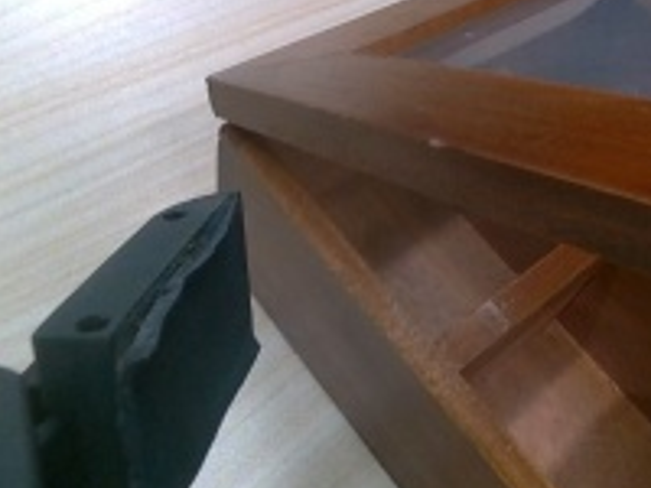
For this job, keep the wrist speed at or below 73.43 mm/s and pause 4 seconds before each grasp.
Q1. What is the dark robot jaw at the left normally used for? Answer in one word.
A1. Gripping

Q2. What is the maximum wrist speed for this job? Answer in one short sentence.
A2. The maximum wrist speed is 73.43 mm/s.

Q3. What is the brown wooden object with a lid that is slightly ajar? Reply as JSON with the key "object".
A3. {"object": "box"}

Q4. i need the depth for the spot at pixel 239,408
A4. 17.5cm

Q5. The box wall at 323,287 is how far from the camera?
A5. 14.1cm

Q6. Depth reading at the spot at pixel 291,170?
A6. 15.0cm

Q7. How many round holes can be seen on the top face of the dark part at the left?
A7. There are two round holes.

